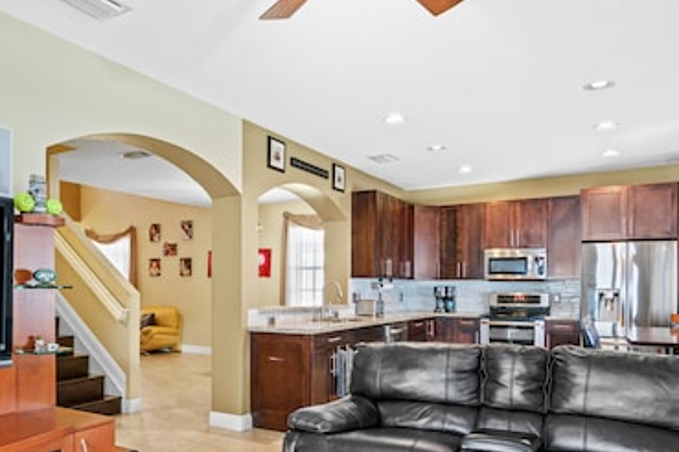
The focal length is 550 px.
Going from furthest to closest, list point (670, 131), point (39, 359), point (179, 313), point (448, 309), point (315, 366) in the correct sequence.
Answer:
point (179, 313) > point (448, 309) > point (670, 131) > point (315, 366) > point (39, 359)

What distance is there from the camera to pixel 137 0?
298 centimetres

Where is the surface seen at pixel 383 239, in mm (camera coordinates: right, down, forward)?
(544, 206, 7309)

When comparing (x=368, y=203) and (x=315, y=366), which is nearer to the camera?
(x=315, y=366)

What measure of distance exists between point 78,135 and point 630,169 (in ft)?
22.9

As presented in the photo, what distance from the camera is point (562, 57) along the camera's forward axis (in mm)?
4030

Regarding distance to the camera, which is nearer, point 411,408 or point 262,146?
point 411,408

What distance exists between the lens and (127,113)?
3754mm

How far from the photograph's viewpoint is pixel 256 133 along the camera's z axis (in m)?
5.26

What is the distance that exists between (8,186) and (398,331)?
4.95 metres

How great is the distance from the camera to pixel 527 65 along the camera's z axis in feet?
13.6

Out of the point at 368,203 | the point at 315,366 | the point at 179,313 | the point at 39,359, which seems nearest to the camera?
the point at 39,359

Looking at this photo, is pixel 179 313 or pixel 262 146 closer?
pixel 262 146

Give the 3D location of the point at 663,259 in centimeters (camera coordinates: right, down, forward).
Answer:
(375, 44, 695)

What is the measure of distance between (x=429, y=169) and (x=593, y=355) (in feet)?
15.8

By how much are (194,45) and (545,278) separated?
595 centimetres

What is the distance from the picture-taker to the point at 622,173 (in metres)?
7.84

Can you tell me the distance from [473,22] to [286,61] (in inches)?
47.9

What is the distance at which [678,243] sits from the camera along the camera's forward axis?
6.96 metres

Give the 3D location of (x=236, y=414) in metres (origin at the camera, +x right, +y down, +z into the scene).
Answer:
(-0.94, 1.72, 4.73)

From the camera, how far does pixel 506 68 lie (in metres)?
4.19

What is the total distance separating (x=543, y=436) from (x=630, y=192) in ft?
17.1

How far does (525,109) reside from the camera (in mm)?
5141
